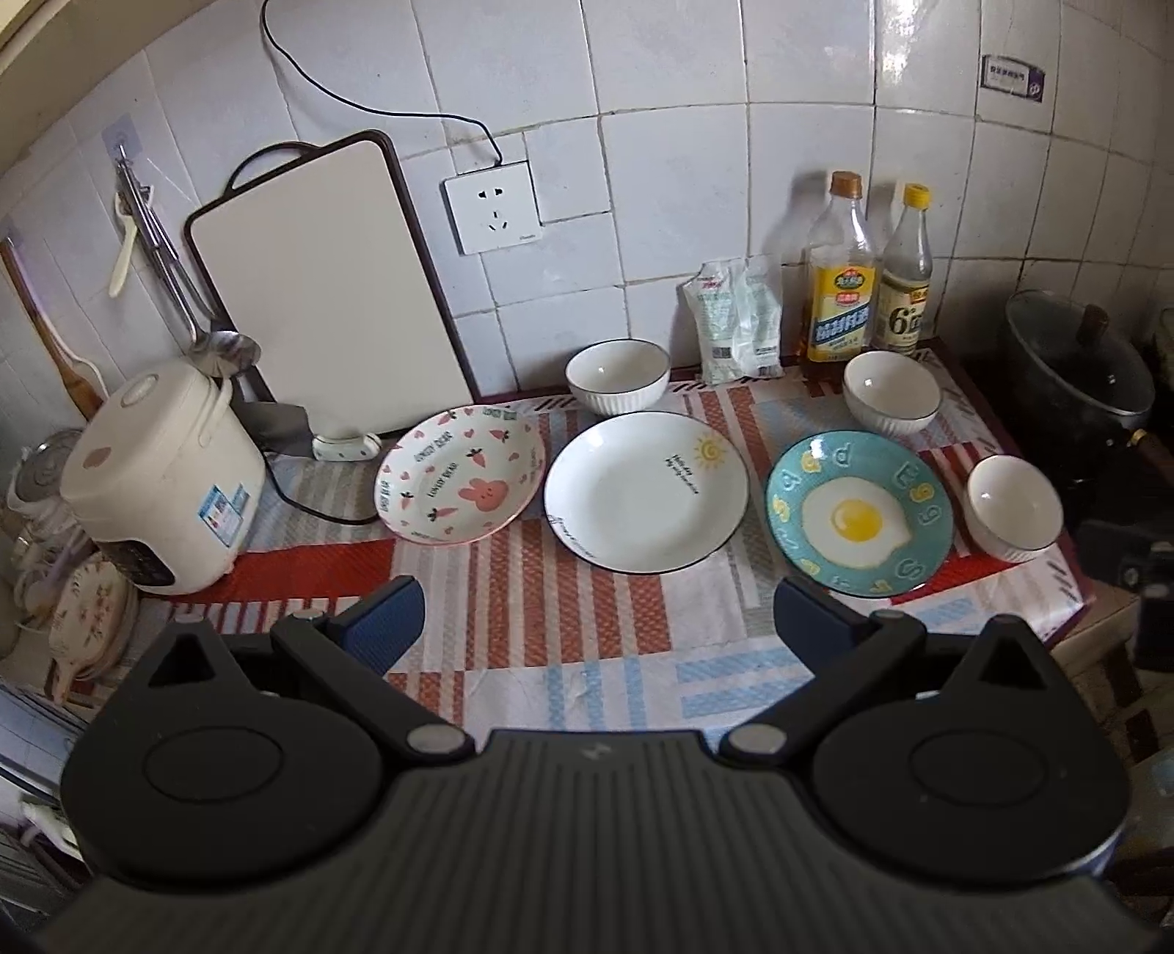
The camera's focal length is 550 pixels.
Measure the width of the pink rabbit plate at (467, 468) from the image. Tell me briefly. Close to 20 centimetres.
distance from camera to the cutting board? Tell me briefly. Depth: 52 centimetres.
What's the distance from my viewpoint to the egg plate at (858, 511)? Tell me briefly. That's 51 centimetres.
